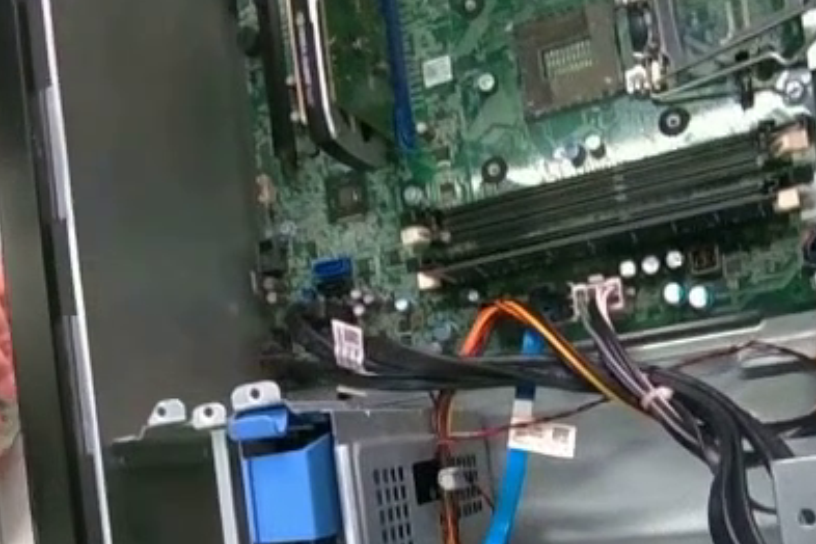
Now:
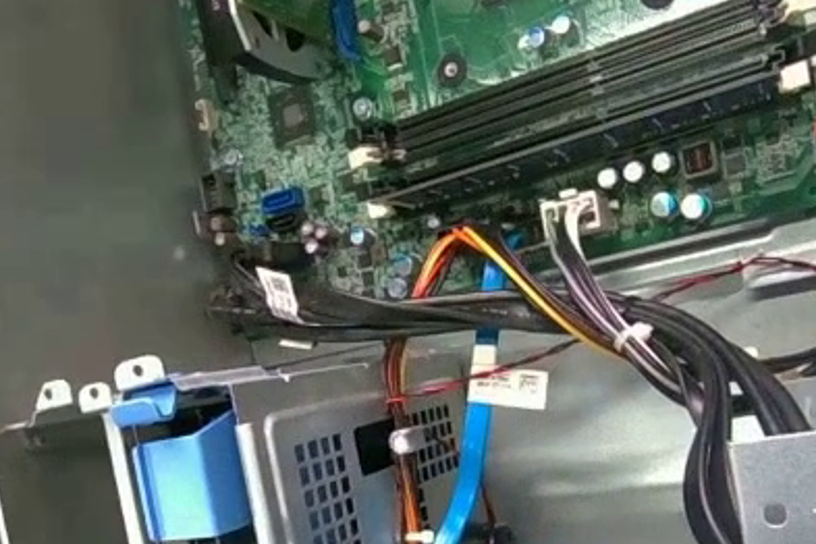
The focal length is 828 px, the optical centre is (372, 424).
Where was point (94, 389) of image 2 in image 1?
[209, 408]
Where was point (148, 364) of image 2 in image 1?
[266, 388]
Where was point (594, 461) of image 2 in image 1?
[602, 513]
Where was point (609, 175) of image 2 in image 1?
[629, 266]
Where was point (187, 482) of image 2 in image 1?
[292, 491]
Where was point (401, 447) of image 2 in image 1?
[447, 484]
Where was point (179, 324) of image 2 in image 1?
[234, 370]
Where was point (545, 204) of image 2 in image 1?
[575, 286]
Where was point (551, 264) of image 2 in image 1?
[582, 336]
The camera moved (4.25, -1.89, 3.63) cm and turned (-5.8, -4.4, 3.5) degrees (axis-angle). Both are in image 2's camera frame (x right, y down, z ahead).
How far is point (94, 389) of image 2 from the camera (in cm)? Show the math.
Match in image 1: (209, 408)
Lens distortion: small
With the camera's turn undone = (209, 408) rotated by (5.8, 4.4, -3.5) degrees = (270, 332)
Disparity in x = 270 - 94 = 176 px
Pixels from centre = 270 - 372 = -102 px
Depth = (focal length * move right - pixels from centre * move ahead) / disparity = (828 * 4.25 - (-102) * 3.63) / 176 = (3519 - (-370.26)) / 176 = 3889.26 / 176 = 22.1 cm
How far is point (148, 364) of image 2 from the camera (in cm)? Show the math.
Match in image 1: (266, 388)
Lens distortion: small
With the camera's turn undone = (266, 388) rotated by (5.8, 4.4, -3.5) degrees = (325, 309)
Disparity in x = 325 - 148 = 177 px
Pixels from centre = 325 - 372 = -47 px
Depth = (focal length * move right - pixels from centre * move ahead) / disparity = (828 * 4.25 - (-47) * 3.63) / 177 = (3519 - (-170.61)) / 177 = 3689.61 / 177 = 20.8 cm
